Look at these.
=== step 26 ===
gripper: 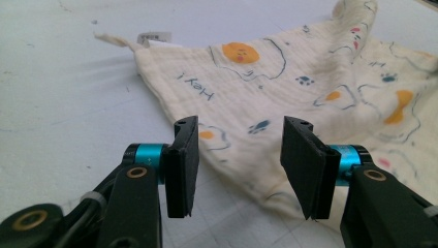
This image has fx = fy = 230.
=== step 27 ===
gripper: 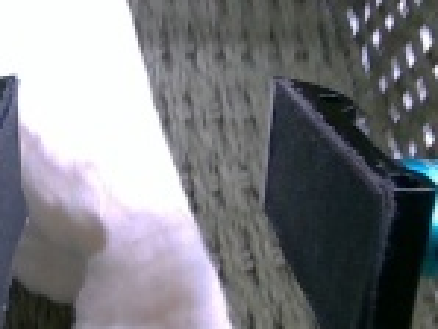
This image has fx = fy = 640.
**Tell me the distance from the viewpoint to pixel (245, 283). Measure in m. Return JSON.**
{"value_m": 0.198}

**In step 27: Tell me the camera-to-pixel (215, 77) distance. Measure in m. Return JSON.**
{"value_m": 0.226}

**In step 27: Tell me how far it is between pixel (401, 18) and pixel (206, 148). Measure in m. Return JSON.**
{"value_m": 0.077}

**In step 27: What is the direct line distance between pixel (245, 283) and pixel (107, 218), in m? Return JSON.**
{"value_m": 0.077}

